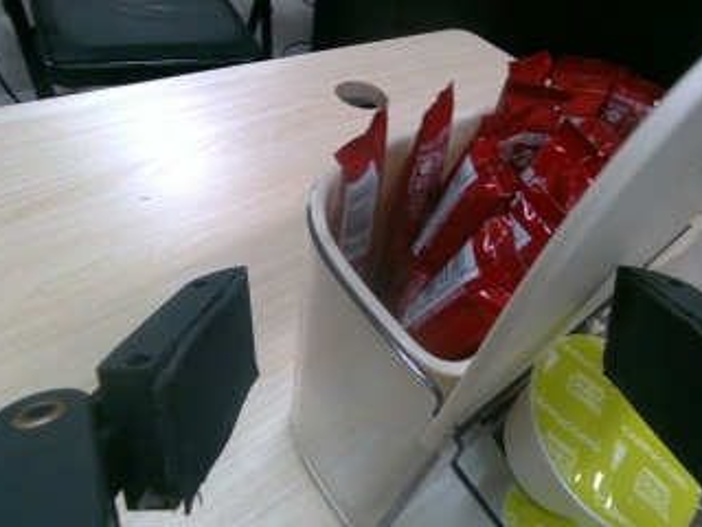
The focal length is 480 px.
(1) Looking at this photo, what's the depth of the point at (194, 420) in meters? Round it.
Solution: Approximately 0.08 metres
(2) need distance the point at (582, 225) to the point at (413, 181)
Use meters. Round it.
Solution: Approximately 0.08 metres
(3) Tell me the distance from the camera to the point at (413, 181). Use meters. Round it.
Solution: Approximately 0.14 metres
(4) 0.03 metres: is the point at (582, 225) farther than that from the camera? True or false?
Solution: True
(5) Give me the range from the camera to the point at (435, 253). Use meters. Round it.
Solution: Approximately 0.14 metres
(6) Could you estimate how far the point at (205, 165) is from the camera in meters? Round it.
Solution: Approximately 0.34 metres
